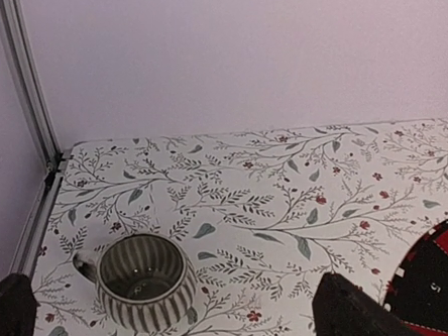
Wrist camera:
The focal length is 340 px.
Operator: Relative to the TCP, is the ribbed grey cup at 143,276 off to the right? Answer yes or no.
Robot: no
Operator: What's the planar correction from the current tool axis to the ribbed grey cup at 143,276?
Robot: Move 0.034m left and 0.220m down.
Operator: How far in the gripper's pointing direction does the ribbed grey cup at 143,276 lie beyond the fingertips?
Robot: 0.186m along the approach axis.
